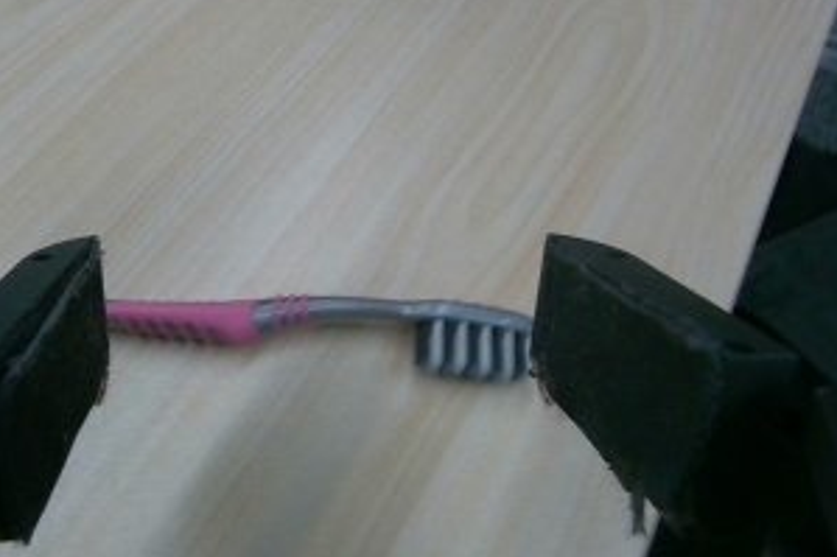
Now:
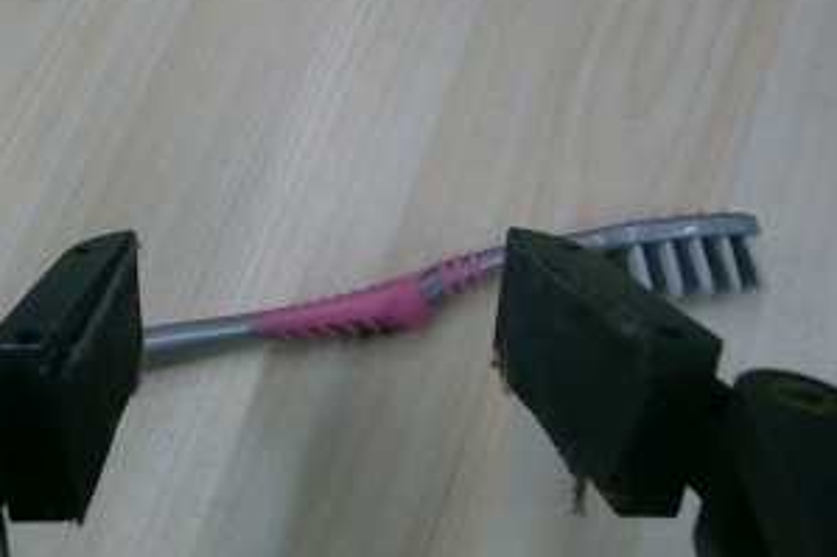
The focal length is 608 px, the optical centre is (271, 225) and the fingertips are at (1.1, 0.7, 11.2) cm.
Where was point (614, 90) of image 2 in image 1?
[463, 204]
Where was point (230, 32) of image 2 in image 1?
[173, 77]
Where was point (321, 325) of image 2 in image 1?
[159, 321]
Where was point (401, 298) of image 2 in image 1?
[234, 317]
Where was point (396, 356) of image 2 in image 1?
[219, 369]
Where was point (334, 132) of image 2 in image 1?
[230, 176]
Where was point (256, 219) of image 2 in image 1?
[140, 227]
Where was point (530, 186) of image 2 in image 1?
[376, 259]
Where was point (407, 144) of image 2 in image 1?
[287, 199]
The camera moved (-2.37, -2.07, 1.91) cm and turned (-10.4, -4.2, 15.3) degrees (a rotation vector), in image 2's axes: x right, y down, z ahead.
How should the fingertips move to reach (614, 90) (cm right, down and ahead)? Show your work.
In image 1: (463, 204)
Lens distortion: small
With the camera's turn undone = (463, 204) rotated by (10.4, 4.2, -15.3) degrees = (491, 31)
Disparity in x = 491 − 614 = -123 px
Pixels from centre = 491 − 271 = 220 px
Depth = (focal length × move right − pixels from centre × move ahead) ÷ disparity = (608 × (-2.37) − 220 × 1.91) ÷ (-123) = (-1440.96 − 420.2) ÷ (-123) = -1861.16 ÷ (-123) = 15.1 cm
Right of the camera = (x − centre x) × depth ÷ focal length = (614 − 271) × 15.1 ÷ 608 = 8.5 cm
Down from the camera = (y − centre y) × depth ÷ focal length = (90 − 225) × 15.1 ÷ 608 = -3.4 cm
From the fingertips = (right, down, depth) − fingertips = (8.5, -3.4, 15.1) − (1.1, 0.7, 11.2) = (7.4, -4.1, 3.9) cm
Would the fingertips close on that exact spot? no
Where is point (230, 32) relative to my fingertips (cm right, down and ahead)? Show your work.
In image 1: (173, 77)
Lens distortion: small
With the camera's turn undone = (173, 77) rotated by (10.4, 4.2, -15.3) degrees = (161, -15)
Disparity in x = 161 − 230 = -69 px
Pixels from centre = 161 − 271 = -110 px
Depth = (focal length × move right − pixels from centre × move ahead) ÷ disparity = (608 × (-2.37) − (-110) × 1.91) ÷ (-69) = (-1440.96 − (-210.1)) ÷ (-69) = -1230.86 ÷ (-69) = 17.8 cm
Right of the camera = (x − centre x) × depth ÷ focal length = (230 − 271) × 17.8 ÷ 608 = -1.2 cm
Down from the camera = (y − centre y) × depth ÷ focal length = (32 − 225) × 17.8 ÷ 608 = -5.7 cm
From the fingertips = (right, down, depth) − fingertips = (-1.2, -5.7, 17.8) − (1.1, 0.7, 11.2) = (-2.3, -6.4, 6.6) cm
Would the fingertips close on that exact spot? no
